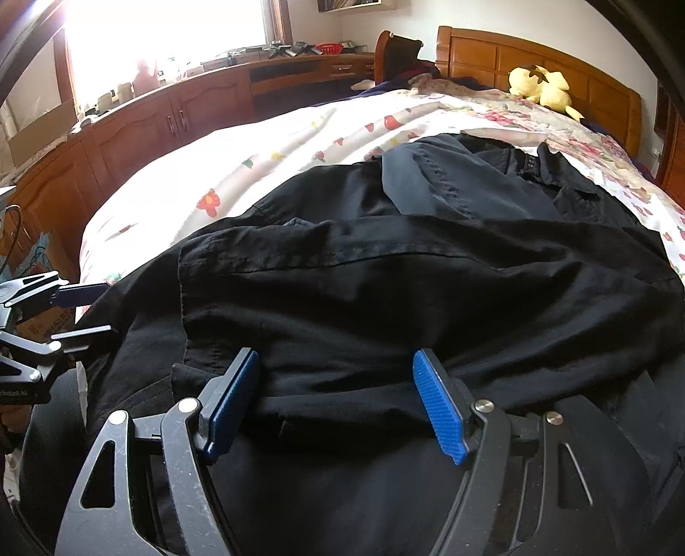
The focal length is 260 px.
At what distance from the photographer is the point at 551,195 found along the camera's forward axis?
0.764ft

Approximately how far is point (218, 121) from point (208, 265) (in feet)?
3.50

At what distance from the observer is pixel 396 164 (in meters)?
0.23

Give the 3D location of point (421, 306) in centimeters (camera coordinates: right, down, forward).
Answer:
(4.1, 1.0, 12.1)

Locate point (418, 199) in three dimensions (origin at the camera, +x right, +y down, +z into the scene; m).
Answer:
(0.064, -0.066, 0.188)

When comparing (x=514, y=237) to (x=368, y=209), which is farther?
(x=368, y=209)

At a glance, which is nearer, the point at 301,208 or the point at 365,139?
the point at 301,208

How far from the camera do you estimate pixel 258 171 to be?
265mm

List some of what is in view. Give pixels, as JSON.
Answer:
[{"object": "cardboard box", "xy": [43, 316]}]

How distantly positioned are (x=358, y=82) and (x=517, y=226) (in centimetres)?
162.4

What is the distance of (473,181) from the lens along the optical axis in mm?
212

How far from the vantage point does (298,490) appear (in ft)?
0.29

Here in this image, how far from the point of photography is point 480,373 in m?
0.11

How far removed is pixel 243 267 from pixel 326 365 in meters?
0.06

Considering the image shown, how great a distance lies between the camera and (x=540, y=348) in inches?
4.11

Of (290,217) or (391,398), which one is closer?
(391,398)

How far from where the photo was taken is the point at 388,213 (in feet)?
0.62

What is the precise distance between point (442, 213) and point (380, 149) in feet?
0.63
